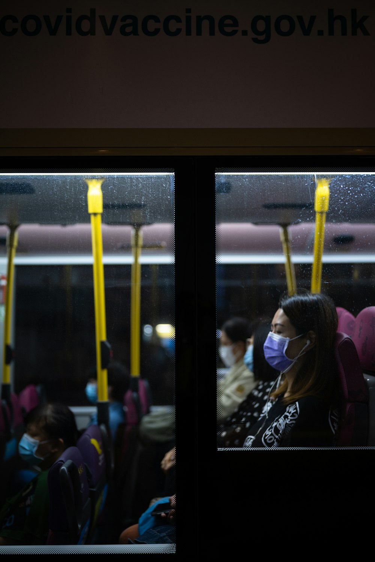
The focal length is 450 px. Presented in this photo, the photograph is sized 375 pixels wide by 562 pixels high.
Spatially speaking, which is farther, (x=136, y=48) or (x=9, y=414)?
(x=9, y=414)

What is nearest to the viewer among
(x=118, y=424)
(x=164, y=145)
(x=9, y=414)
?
(x=164, y=145)

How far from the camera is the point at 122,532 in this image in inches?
70.9

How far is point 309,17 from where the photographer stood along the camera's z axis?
1.74m

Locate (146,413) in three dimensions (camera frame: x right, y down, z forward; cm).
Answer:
(-19, 61, 205)

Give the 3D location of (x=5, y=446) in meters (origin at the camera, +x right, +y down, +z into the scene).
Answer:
(-0.77, 0.70, 1.89)

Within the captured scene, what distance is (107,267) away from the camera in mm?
1853

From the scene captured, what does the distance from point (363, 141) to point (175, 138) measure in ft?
2.38

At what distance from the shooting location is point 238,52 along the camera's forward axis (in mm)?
1729

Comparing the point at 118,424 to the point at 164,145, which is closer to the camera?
the point at 164,145

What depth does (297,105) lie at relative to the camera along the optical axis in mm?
1728

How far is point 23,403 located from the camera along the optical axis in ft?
11.1

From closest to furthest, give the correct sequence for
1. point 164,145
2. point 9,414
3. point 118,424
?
point 164,145
point 118,424
point 9,414

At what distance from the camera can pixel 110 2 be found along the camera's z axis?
1.73 metres

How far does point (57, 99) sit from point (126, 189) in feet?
1.40

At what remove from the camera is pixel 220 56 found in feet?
5.68

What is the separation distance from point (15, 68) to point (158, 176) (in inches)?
27.1

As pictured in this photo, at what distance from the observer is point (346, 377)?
1.79m

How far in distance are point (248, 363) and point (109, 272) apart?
1.26 m

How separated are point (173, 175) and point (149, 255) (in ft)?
1.11

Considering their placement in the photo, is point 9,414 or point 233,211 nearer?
point 233,211

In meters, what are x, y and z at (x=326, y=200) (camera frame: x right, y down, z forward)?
(0.56, -0.32, 1.79)

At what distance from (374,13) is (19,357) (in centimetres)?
310
